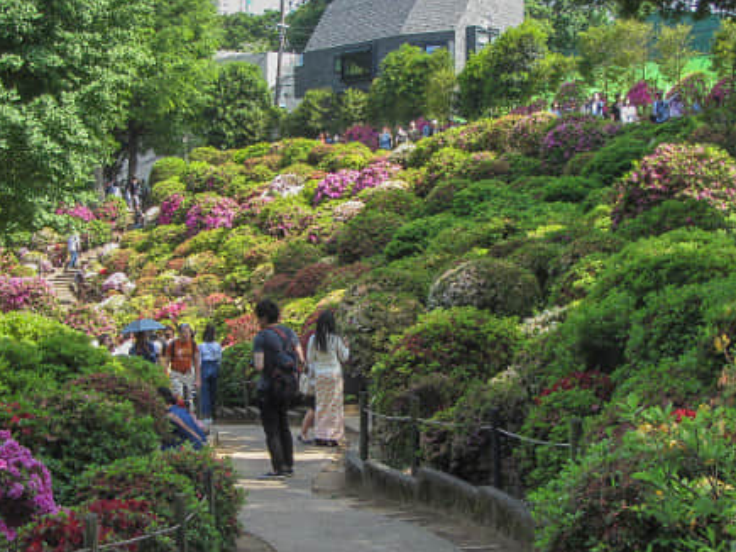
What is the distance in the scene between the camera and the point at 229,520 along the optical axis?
8385 millimetres

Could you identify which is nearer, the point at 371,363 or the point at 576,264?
the point at 576,264

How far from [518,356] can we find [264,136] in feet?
169

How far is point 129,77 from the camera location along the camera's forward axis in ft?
59.4

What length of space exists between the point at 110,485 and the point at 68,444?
1217mm

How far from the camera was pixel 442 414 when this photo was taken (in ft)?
36.6

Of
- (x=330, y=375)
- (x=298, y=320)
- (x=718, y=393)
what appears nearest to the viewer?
(x=718, y=393)

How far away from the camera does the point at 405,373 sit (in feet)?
41.1

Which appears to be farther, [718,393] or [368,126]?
[368,126]

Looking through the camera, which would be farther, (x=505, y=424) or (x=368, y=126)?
(x=368, y=126)

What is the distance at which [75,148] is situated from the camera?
1660 centimetres

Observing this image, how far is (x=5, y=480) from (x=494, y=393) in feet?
16.0

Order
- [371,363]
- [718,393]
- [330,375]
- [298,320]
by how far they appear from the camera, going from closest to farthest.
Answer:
[718,393] → [330,375] → [371,363] → [298,320]

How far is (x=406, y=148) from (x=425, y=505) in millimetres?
29734

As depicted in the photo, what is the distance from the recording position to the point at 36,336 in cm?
1316

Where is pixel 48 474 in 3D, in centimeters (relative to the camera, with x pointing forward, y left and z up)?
(736, 220, -137)

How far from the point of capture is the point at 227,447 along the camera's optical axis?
1540 cm

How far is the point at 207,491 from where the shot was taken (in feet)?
26.3

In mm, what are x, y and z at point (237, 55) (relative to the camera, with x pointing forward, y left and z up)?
(77995, 9325, 15762)

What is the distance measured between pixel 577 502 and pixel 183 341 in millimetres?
11210

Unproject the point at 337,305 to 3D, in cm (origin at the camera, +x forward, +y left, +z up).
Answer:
(1975, 56, -54)

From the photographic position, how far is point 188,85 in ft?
162

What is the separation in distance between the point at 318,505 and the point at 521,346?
2987mm
